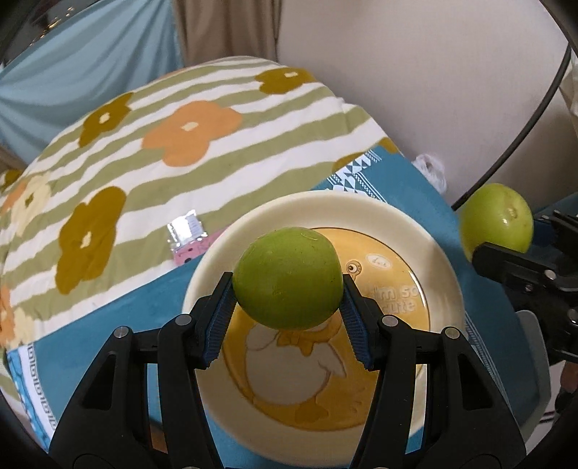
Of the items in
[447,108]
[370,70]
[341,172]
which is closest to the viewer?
[341,172]

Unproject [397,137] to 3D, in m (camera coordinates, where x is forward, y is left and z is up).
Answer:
(0.717, -0.411, 0.313)

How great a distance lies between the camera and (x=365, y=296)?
0.516 ft

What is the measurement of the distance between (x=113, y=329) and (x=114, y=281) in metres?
0.246

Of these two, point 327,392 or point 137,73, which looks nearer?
point 327,392

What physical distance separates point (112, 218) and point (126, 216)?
0.150ft

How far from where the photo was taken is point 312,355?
0.133 m

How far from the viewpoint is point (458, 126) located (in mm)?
483

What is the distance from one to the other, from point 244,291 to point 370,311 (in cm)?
5.5

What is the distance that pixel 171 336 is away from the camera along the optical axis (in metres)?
0.062

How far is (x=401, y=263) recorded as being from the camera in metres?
0.169

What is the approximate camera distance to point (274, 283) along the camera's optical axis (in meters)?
0.088

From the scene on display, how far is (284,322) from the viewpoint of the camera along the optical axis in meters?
0.090

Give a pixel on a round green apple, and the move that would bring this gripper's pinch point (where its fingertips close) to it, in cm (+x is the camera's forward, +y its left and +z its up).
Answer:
(287, 278), offset (-4.2, 0.0, 1.1)

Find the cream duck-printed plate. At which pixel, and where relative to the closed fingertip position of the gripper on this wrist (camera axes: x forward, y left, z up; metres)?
(448, 267), offset (0.009, -0.127, -0.002)

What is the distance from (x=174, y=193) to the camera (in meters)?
0.439

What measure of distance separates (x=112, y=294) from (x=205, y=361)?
39.2cm

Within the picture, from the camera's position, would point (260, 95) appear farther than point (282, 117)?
Yes

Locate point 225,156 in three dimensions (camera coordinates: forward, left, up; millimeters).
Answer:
(497, 147, 153)
